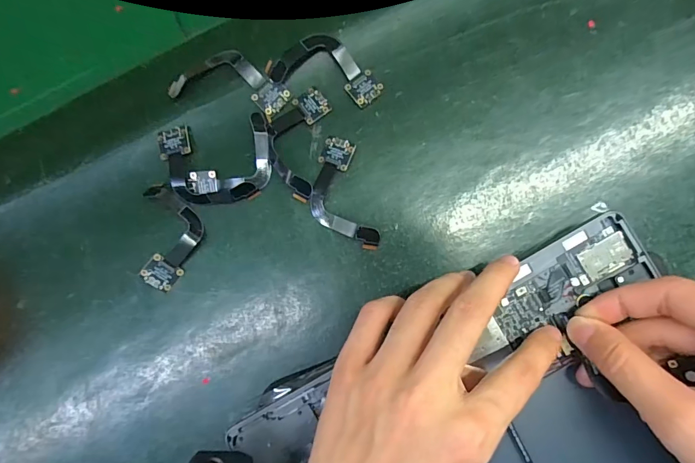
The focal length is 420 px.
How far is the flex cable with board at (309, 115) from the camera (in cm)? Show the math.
Edges: (320, 91), (294, 198)
Actual size: about 7.1 cm
Apparent size = sqrt((320 - 294)^2 + (198 - 91)^2) = 110 px
Depth = focal length * actual size / apparent size = 420 * 7.1 / 110 = 27.1 cm
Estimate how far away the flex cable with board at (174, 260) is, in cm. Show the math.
Edges: (168, 184), (164, 292)
Actual size: about 6.9 cm
Apparent size = sqrt((168 - 164)^2 + (292 - 184)^2) = 108 px
Depth = focal length * actual size / apparent size = 420 * 6.9 / 108 = 26.8 cm
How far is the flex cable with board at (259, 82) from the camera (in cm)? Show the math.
Edges: (177, 76), (291, 100)
Actual size: about 7.5 cm
Apparent size = sqrt((291 - 177)^2 + (100 - 76)^2) = 116 px
Depth = focal length * actual size / apparent size = 420 * 7.5 / 116 = 27.2 cm
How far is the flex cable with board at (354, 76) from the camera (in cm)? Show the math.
Edges: (277, 60), (382, 91)
Actual size: about 7.0 cm
Apparent size = sqrt((382 - 277)^2 + (91 - 60)^2) = 109 px
Depth = focal length * actual size / apparent size = 420 * 7.0 / 109 = 27.0 cm
